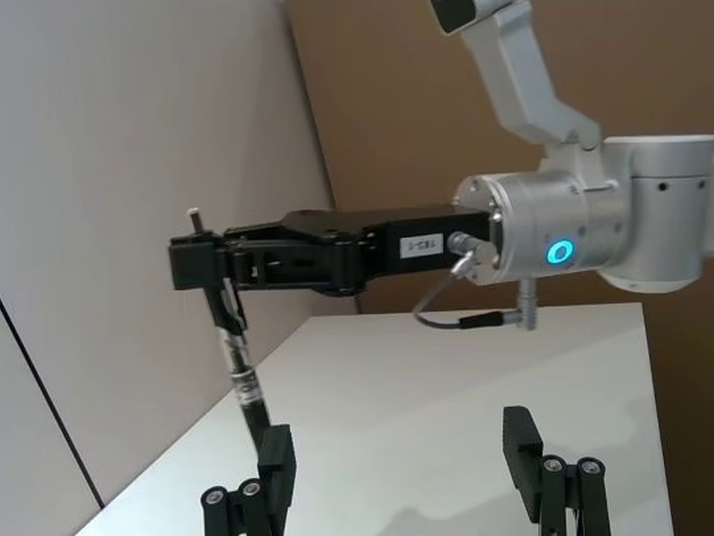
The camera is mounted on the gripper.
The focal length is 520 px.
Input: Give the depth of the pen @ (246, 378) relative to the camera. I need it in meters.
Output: 0.242 meters.
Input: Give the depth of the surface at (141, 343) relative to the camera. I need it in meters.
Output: 0.583 meters.
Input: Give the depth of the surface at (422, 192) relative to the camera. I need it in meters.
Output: 0.829 meters.
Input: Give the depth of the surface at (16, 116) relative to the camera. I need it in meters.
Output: 0.476 meters.
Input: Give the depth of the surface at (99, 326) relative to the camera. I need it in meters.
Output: 0.540 meters.
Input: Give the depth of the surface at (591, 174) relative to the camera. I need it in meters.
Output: 0.261 meters.
